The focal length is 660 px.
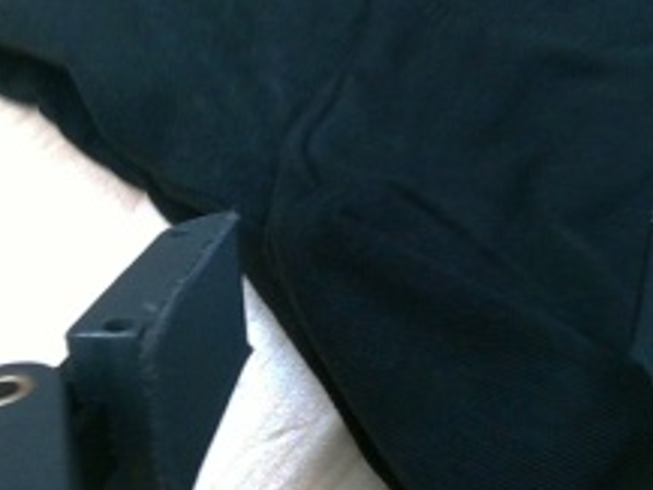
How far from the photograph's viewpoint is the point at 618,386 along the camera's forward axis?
11.4 centimetres

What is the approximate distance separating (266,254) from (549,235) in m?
0.063

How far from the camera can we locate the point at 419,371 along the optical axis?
0.125 meters

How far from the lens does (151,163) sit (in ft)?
0.544

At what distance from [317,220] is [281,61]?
5.7cm

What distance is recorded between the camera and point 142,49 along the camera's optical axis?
0.185 m

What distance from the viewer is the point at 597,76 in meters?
0.163

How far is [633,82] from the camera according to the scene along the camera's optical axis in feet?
0.531

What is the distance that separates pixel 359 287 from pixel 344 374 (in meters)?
0.020

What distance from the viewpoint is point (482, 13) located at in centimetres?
17.9

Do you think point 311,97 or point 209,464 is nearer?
point 209,464

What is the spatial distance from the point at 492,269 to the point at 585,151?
43 millimetres

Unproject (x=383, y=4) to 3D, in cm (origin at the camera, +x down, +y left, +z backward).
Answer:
(-6.8, -1.7, -18.5)

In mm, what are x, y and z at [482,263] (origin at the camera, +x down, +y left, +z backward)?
(4, -34, -140)

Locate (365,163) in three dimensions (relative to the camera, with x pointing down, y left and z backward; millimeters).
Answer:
(-20, -10, -160)

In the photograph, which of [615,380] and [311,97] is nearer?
[615,380]

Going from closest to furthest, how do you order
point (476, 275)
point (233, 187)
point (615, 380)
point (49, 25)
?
point (615, 380), point (476, 275), point (233, 187), point (49, 25)

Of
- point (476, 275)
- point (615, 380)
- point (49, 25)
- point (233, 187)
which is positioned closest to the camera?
point (615, 380)

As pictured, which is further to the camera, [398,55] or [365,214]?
[398,55]

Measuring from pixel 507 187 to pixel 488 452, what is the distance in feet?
0.216

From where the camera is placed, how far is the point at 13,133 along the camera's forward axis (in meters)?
0.179

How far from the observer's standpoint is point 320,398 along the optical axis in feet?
0.425

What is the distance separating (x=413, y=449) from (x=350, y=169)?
0.233 feet
